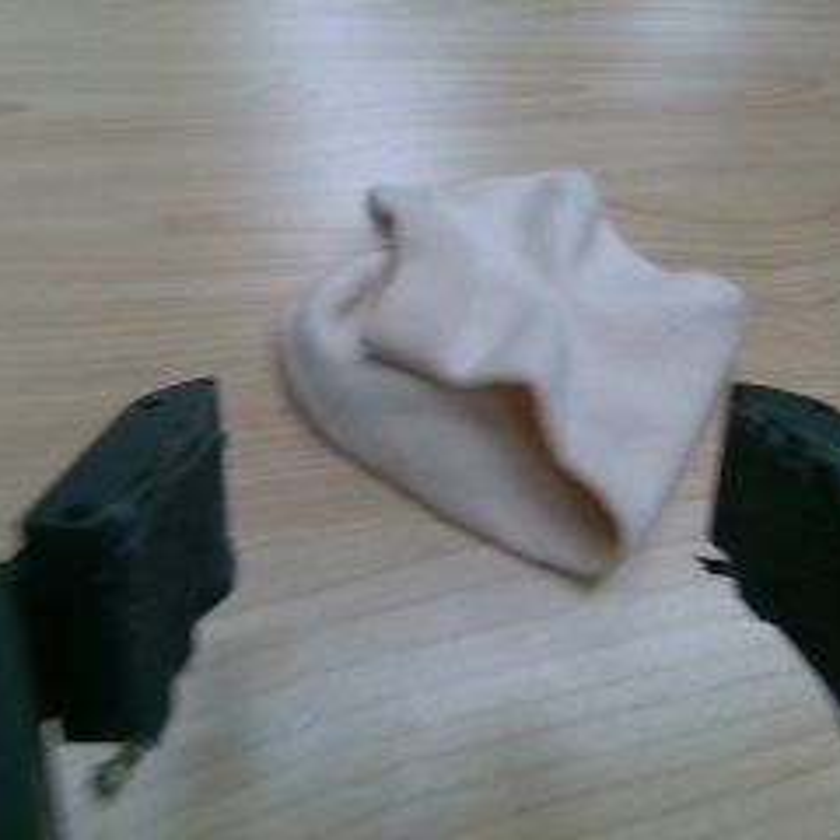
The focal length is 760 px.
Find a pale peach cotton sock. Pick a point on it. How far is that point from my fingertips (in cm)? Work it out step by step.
Where the fingertips would meet: at (460, 470), depth ≈ 11.4 cm
Pale peach cotton sock: at (505, 358), depth ≈ 15.9 cm
Ahead = object depth - fingertip depth = 15.9 - 11.4 = 4.5 cm
Right of the fingertips ≈ 1.3 cm
Down from the fingertips ≈ -2.0 cm
Total distance = √(ahead² + right² + down²) = √(4.5² + 1.3² + (-2.0)²) = 5.1 cm
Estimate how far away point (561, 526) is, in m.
0.154
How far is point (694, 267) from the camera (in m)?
0.209
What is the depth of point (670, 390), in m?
0.177
